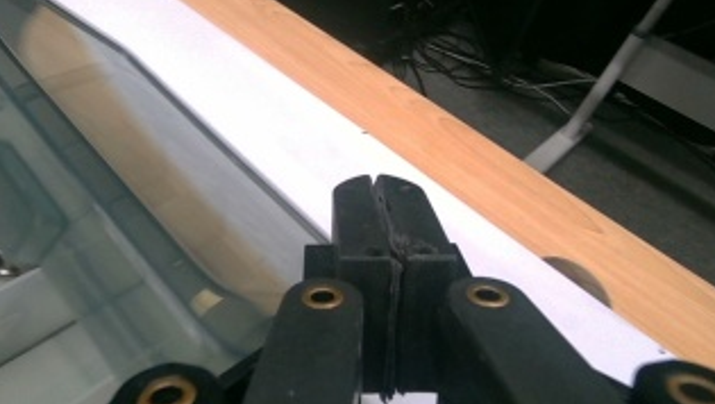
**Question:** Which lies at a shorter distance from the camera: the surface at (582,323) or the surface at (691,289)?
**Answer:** the surface at (582,323)

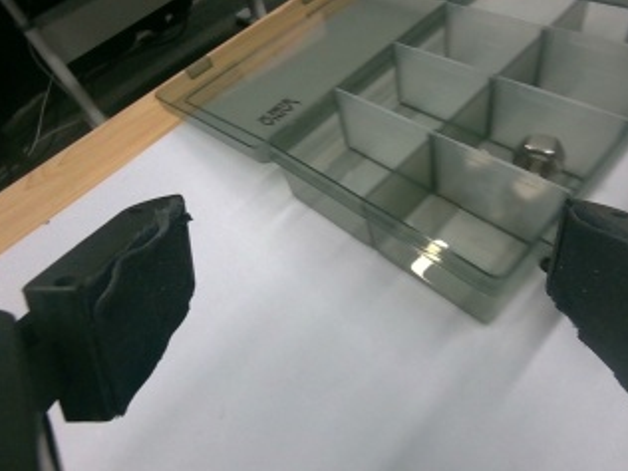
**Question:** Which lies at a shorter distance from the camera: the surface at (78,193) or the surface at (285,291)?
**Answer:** the surface at (285,291)

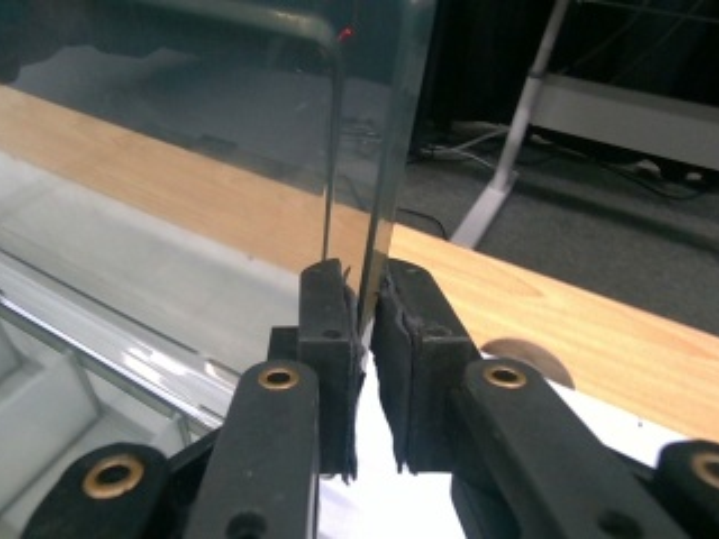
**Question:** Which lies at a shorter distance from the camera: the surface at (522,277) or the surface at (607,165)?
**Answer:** the surface at (522,277)

